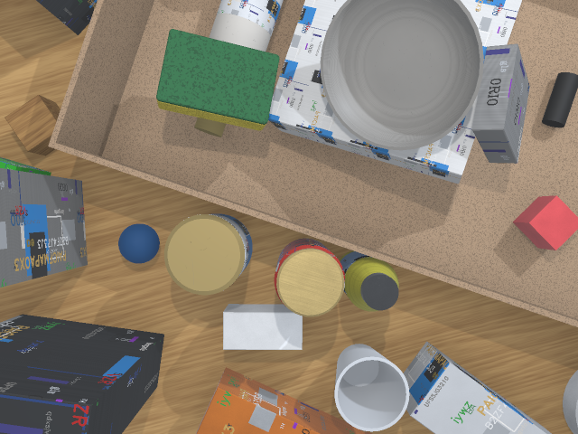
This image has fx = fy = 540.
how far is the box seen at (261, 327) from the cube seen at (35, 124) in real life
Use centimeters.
Around 31.3 cm, point to point.
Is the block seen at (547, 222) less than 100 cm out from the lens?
Yes
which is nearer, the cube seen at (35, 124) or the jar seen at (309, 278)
I'd say the jar.
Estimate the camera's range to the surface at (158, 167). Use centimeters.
Depth: 59.2 cm.
